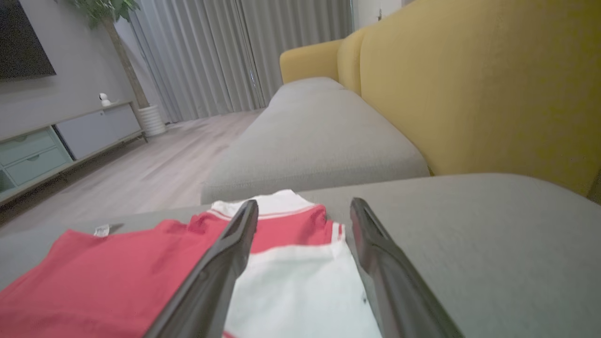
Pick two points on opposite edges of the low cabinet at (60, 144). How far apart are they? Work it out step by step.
Real span ≈ 35.0 cm
Opposite edges: (51, 124), (71, 166)
Span in pixels = √((71 - 51)² + (166 - 124)²) = 47 px
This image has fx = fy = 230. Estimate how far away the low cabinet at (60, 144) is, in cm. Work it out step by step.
Depth = focal length · real span / span in pixels = 230 · 35.0 / 47 = 171.3 cm
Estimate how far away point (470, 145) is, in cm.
44.8
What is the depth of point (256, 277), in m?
0.20
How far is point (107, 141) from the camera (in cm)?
218.6
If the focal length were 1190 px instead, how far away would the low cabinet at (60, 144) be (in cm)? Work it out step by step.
Depth = focal length · real span / span in pixels = 1190 · 35.0 / 47 = 886.2 cm
